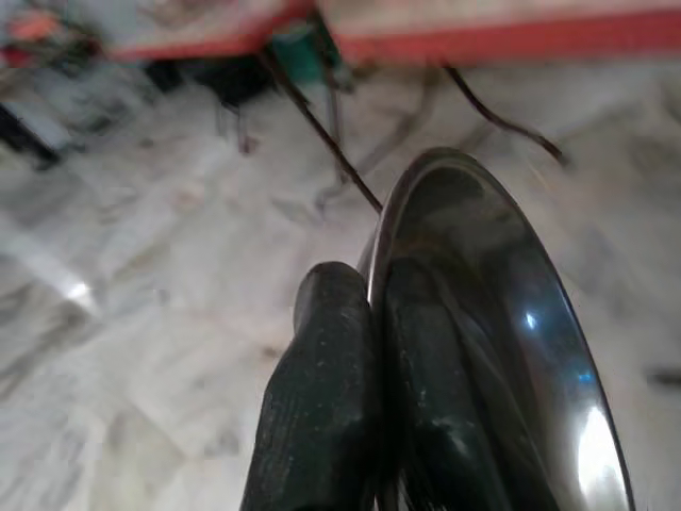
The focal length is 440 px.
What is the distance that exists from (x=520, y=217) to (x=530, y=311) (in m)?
0.046

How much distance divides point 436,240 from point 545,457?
4.34 inches

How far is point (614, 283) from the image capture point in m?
0.895

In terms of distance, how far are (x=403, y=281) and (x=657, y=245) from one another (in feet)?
3.465

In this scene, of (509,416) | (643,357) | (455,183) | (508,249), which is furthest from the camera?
(643,357)

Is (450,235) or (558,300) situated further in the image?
(558,300)

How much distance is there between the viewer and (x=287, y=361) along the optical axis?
2.56 inches

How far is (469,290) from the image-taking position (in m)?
0.185

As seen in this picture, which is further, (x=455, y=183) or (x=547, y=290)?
(x=547, y=290)

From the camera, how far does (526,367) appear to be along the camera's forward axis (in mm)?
199

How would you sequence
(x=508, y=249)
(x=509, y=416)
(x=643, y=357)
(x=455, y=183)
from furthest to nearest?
(x=643, y=357), (x=508, y=249), (x=455, y=183), (x=509, y=416)

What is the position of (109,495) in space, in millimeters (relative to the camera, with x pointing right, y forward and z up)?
(-567, 1040, -587)

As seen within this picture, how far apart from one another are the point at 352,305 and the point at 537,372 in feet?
0.537

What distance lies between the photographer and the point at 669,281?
2.819ft

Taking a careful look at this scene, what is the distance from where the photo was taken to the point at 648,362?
817 millimetres

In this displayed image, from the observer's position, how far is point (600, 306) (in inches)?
34.68

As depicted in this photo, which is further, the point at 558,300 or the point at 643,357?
the point at 643,357

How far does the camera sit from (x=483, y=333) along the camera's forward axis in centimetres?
18.8

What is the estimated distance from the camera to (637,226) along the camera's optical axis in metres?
0.951

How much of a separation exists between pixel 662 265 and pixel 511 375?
90.9 cm

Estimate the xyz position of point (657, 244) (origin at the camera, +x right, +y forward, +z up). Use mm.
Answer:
(674, 909, 22)

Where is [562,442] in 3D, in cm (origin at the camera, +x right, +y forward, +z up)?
(10.1, 19.4, -8.6)

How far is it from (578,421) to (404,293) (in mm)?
170
